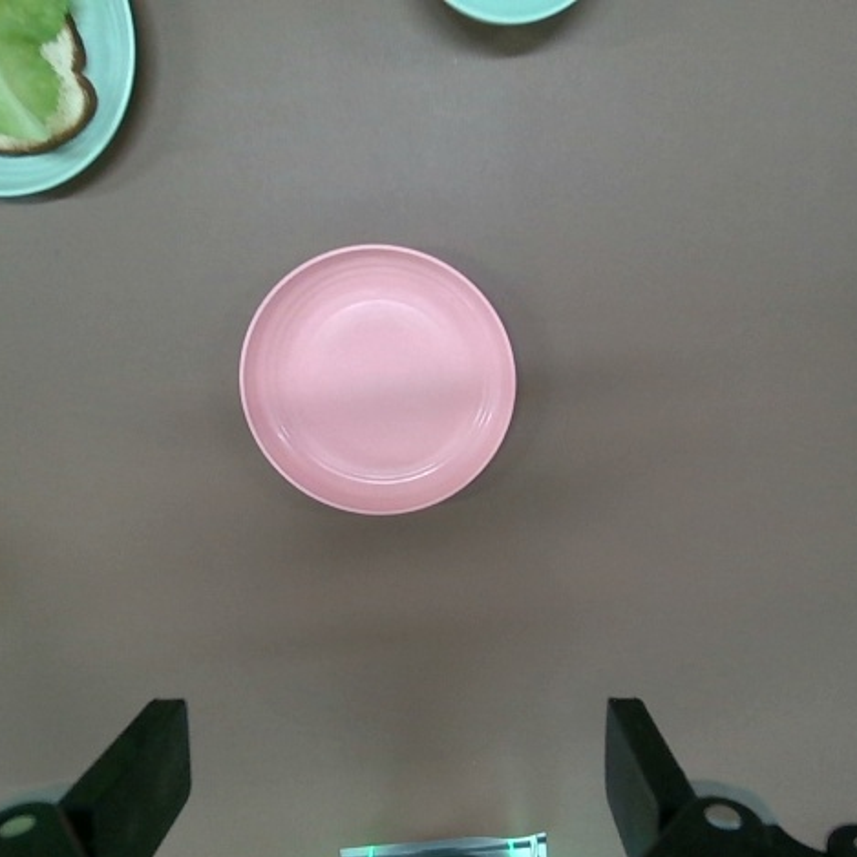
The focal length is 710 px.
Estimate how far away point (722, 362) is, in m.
0.535
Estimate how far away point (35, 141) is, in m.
0.455
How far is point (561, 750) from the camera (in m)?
0.634
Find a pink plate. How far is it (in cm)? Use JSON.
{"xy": [379, 379], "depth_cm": 52.9}
